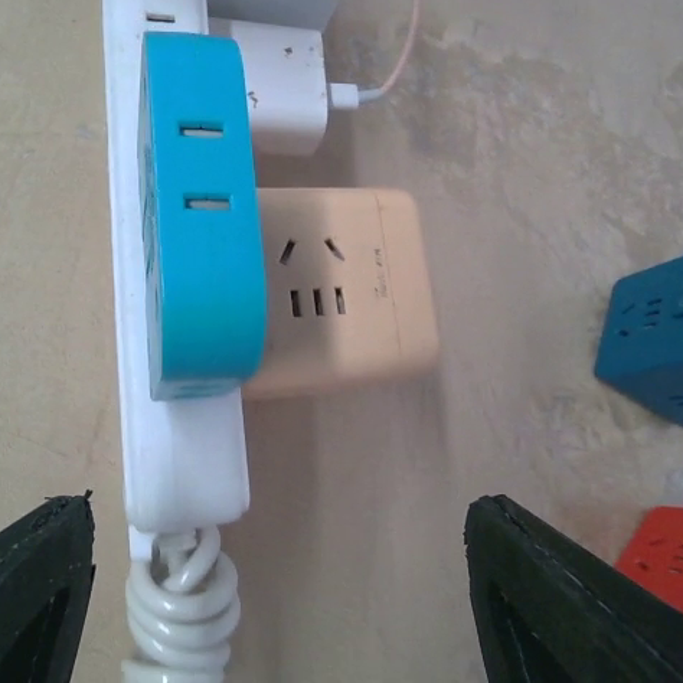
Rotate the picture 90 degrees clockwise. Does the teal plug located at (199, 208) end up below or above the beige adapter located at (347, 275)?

above

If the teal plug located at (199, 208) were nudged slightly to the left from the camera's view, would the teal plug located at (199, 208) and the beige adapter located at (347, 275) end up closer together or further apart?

further apart

